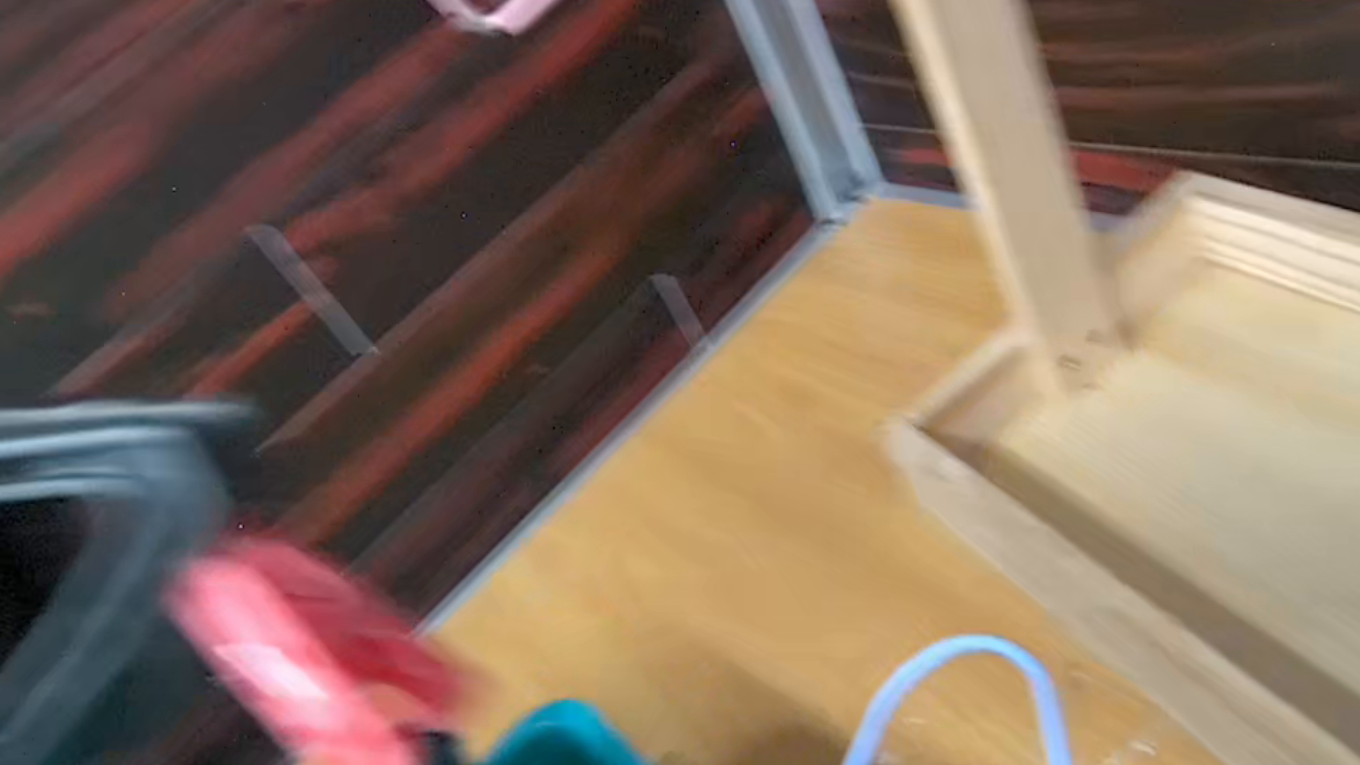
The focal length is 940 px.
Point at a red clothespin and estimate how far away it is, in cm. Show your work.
Pixel: (309, 649)
Opposite edges: (213, 552), (425, 764)
Span in the image = sqrt((425 - 213)^2 + (764 - 552)^2) = 300 px
Physical span ≈ 4.5 cm
Distance from the camera = focal length * physical span / span in the image = 940 * 4.5 / 300 = 14.1 cm
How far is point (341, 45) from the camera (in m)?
0.634
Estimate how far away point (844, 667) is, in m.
0.507
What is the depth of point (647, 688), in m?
0.565
